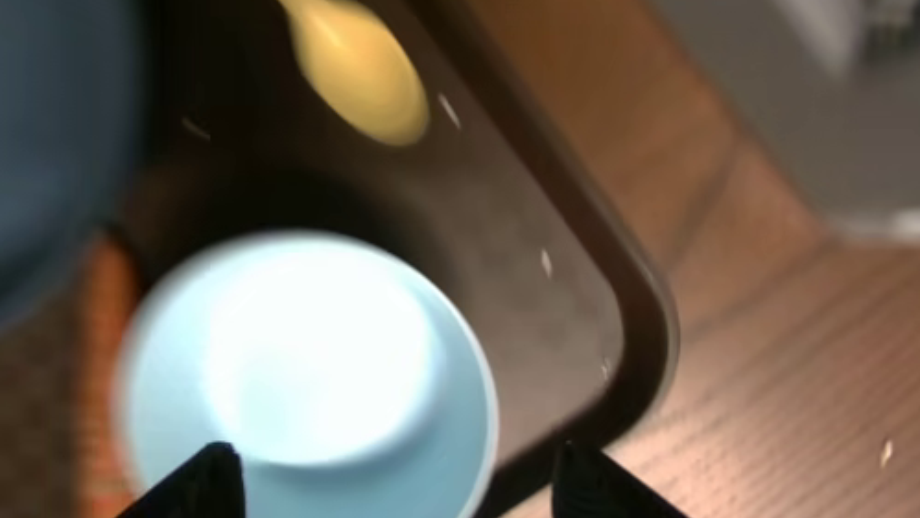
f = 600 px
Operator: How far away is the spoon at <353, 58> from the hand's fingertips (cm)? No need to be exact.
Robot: 16 cm.
